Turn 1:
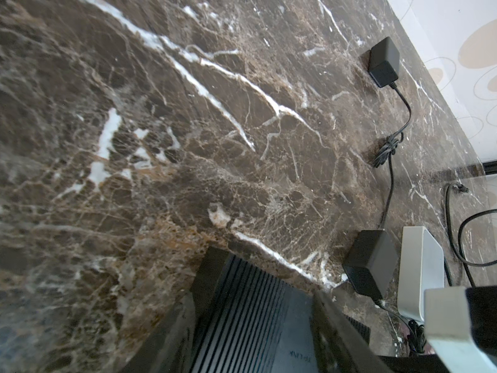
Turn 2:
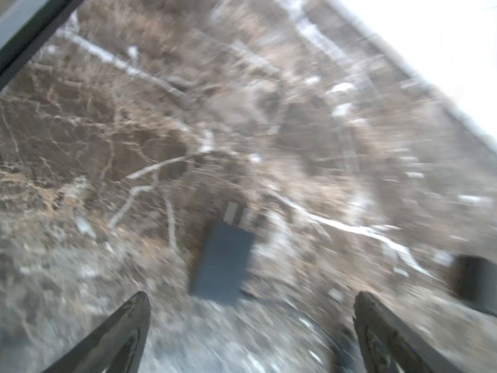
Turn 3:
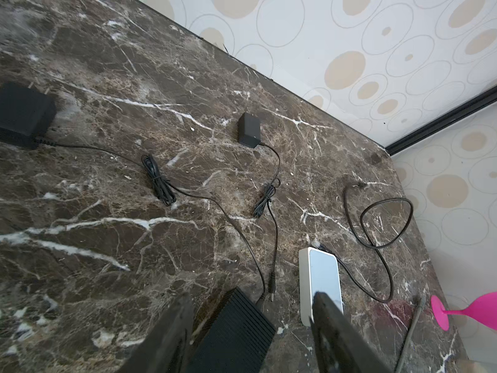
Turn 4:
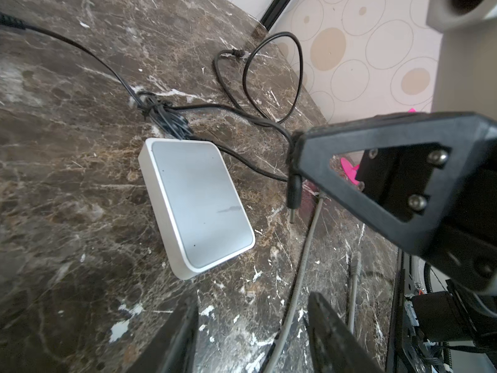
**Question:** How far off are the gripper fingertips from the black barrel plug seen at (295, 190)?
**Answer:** Around 2.1 inches, I'd say.

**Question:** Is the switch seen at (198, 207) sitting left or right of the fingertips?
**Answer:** Looks like left.

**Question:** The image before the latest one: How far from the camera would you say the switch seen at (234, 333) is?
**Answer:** I'd say 8.9 inches.

